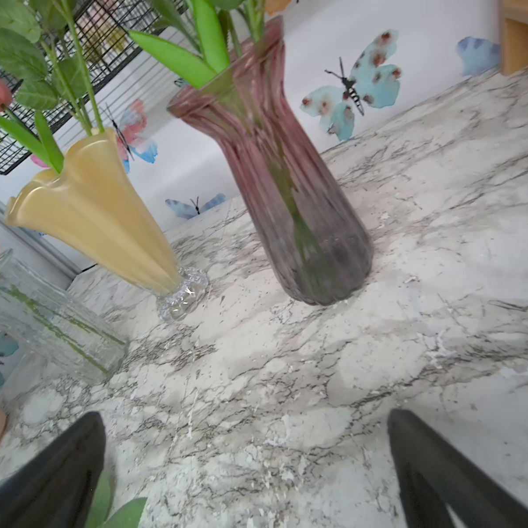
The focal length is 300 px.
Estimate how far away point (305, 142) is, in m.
0.229
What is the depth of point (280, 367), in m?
0.282
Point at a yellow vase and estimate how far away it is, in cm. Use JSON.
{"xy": [83, 206], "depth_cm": 29.7}
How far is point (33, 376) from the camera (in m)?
0.558
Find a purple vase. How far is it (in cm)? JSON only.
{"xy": [314, 239], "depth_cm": 25.3}
